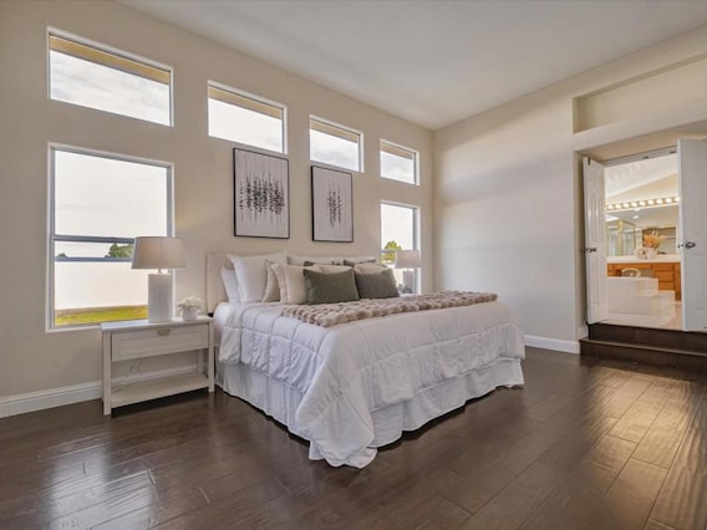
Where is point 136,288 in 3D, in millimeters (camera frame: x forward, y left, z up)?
(3177, 1893, -201)

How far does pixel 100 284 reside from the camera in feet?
9.89

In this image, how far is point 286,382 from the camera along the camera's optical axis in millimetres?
2191

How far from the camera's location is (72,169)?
2921 millimetres

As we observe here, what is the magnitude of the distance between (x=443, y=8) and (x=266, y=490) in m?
3.70

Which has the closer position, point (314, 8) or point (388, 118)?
point (314, 8)

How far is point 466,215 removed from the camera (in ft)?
17.1

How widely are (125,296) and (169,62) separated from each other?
7.03 ft

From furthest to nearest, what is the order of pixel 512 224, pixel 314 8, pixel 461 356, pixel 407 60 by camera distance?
pixel 512 224, pixel 407 60, pixel 314 8, pixel 461 356

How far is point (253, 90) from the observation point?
3798 mm

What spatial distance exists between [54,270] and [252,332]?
1619mm

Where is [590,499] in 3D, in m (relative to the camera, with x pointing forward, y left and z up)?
(1.47, -1.03, -1.02)

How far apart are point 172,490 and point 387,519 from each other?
994mm

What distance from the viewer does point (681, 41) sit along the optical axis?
331 centimetres

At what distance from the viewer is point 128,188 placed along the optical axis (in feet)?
10.3

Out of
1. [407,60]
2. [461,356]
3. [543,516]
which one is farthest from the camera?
[407,60]

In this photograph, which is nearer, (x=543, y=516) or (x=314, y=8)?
(x=543, y=516)

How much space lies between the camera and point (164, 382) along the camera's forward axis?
297 cm

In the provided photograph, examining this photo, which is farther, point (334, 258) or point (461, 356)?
point (334, 258)

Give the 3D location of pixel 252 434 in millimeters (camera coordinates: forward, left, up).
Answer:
(2203, 619, -1049)

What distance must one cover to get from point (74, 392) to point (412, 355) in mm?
2613

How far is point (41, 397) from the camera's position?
2.68m

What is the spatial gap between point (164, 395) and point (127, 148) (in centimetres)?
205
